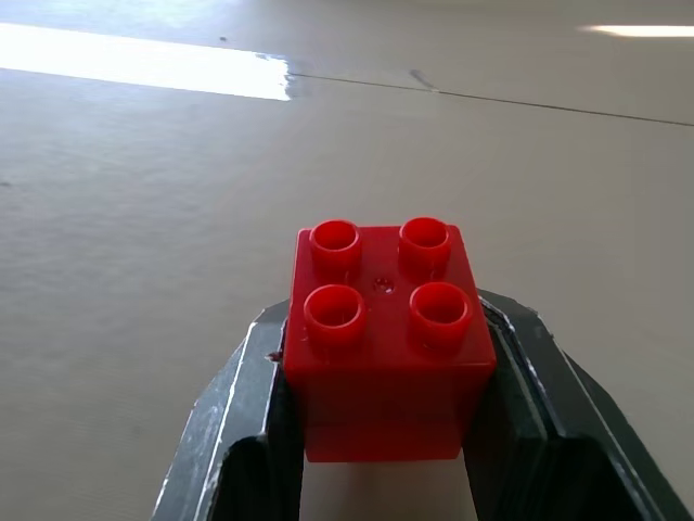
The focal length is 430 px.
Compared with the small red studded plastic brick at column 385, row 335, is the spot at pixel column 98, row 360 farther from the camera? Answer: yes
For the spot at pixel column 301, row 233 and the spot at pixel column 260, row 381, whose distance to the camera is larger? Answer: the spot at pixel column 301, row 233
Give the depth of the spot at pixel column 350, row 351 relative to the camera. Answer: Its depth is about 2.6 inches.
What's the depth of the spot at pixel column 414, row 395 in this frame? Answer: About 2.7 inches from the camera.
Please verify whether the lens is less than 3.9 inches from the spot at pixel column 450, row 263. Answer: yes
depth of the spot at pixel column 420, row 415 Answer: Roughly 2.8 inches from the viewpoint.
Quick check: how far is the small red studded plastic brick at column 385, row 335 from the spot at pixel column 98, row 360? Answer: Estimated: 2.8 inches.
